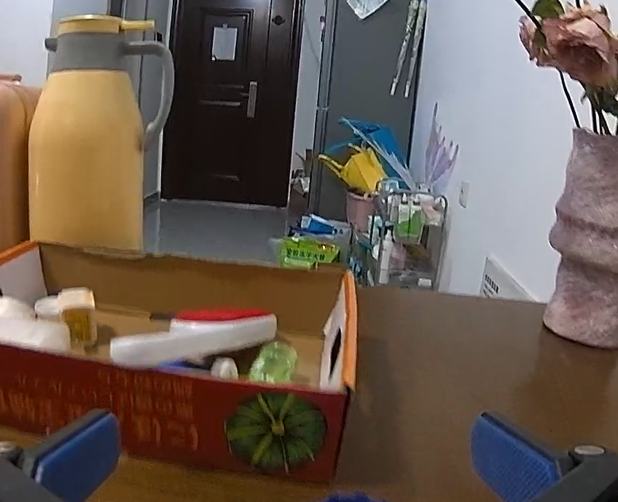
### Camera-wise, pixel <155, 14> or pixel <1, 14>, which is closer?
pixel <1, 14>

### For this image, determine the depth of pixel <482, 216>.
about 1.68 m

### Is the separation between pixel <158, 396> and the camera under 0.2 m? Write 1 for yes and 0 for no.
0

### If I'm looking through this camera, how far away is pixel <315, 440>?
about 0.29 m

